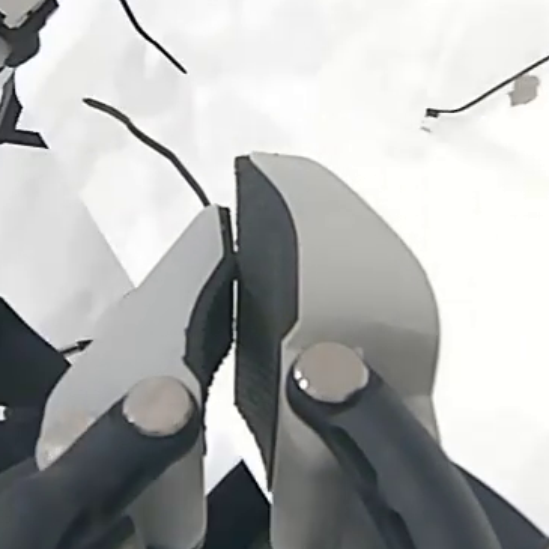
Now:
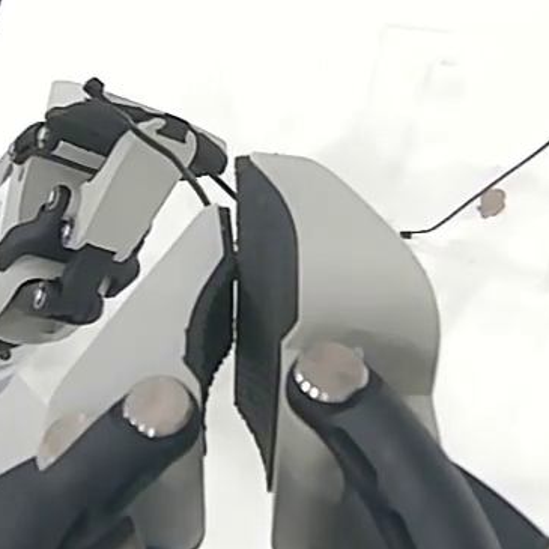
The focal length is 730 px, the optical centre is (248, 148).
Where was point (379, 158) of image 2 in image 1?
[425, 27]
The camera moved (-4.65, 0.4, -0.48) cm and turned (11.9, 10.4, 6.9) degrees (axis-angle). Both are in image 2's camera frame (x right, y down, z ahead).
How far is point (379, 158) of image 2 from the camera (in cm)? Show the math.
In image 1: (425, 27)
Lens distortion: small
Without the rotation = (425, 27) rotated by (-11.9, -10.4, -6.9) degrees = (281, 169)
Shift in x = 281 − 379 = -98 px
Pixels from centre = 281 − 248 = 33 px
Depth = (focal length × move right − pixels from centre × move ahead) / shift = (730 × (-4.65) − 33 × (-0.48)) / (-98) = (-3394.5 − (-15.84)) / (-98) = -3378.66 / (-98) = 34.5 cm
